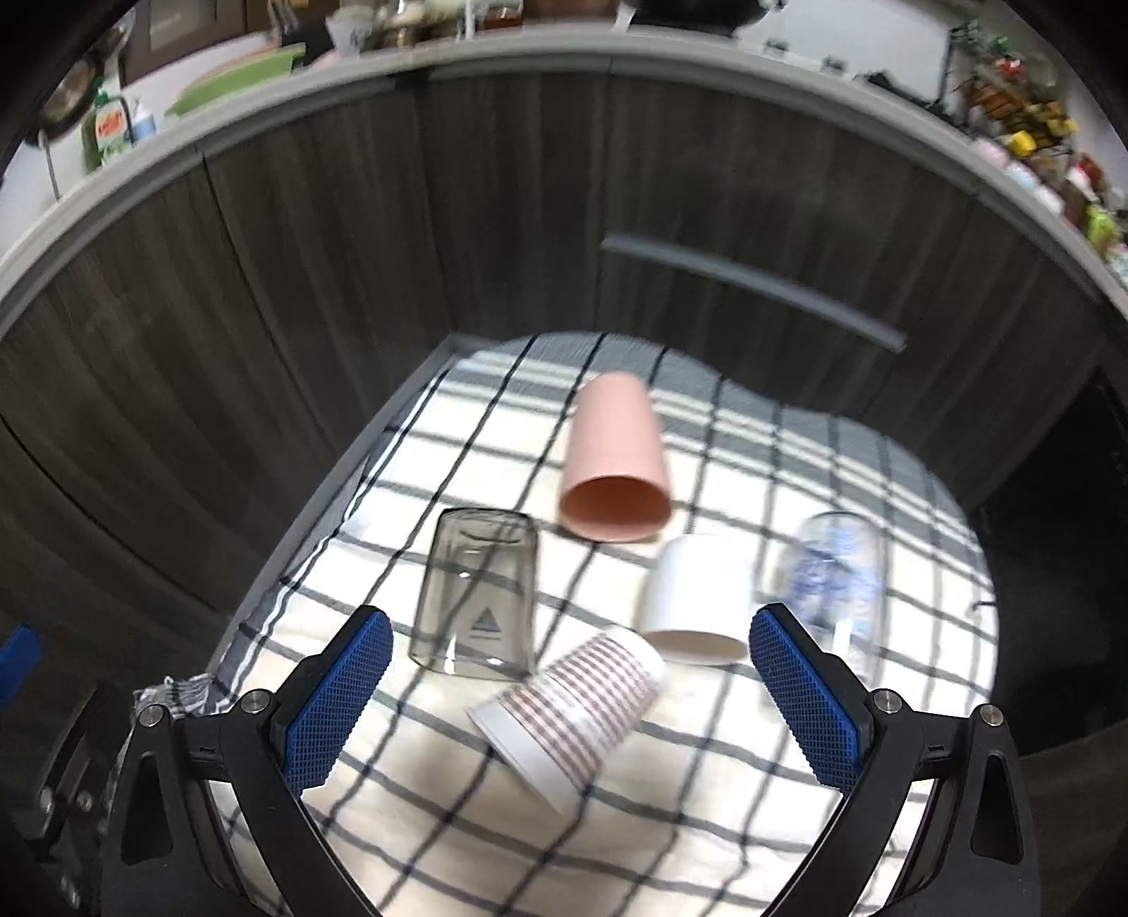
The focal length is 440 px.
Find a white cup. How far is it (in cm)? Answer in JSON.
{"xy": [695, 616], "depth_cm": 20.5}
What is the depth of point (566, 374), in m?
0.392
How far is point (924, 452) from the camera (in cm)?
70.8
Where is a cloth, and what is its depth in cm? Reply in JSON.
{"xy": [703, 813], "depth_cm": 19.4}
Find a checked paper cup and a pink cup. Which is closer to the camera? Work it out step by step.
Checked paper cup: pixel (558, 724), depth ~ 17.5 cm
Pink cup: pixel (612, 504), depth ~ 29.6 cm
Comparison: 17.5 < 29.6
Closer to the camera: checked paper cup
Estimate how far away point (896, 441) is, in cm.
73.3
